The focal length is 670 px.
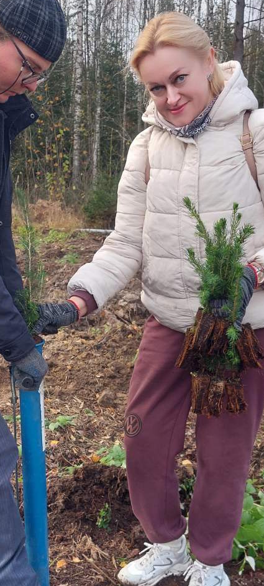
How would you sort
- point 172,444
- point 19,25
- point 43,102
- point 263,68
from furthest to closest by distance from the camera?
point 263,68 → point 43,102 → point 172,444 → point 19,25

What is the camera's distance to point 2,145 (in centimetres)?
235

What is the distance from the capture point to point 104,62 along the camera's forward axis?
19950mm

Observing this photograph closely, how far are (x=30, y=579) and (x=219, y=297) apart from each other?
120cm

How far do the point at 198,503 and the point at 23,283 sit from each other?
115cm

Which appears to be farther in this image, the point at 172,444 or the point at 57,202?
the point at 57,202

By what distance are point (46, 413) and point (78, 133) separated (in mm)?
13435

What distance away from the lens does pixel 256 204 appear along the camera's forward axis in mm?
2453

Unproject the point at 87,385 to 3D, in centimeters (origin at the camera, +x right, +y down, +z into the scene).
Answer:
(-36, 76, 546)

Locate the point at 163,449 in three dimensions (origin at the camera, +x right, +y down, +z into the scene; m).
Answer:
(0.13, 0.63, 2.68)

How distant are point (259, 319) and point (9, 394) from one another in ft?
10.8

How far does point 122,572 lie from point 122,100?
21.3m

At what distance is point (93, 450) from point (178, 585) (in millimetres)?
1301

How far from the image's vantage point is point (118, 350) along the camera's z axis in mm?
6106

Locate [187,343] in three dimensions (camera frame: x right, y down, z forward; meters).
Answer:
(0.19, 0.18, 2.30)

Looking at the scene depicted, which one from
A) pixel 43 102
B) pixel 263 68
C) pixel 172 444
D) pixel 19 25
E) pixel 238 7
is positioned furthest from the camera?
pixel 263 68

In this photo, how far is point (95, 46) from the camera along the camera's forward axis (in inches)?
792

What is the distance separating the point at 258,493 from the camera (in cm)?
332

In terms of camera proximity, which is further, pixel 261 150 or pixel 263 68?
pixel 263 68

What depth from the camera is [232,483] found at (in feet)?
8.28

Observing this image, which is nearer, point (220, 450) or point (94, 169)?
point (220, 450)

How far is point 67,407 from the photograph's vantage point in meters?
4.90

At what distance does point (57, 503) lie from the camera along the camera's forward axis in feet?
11.2
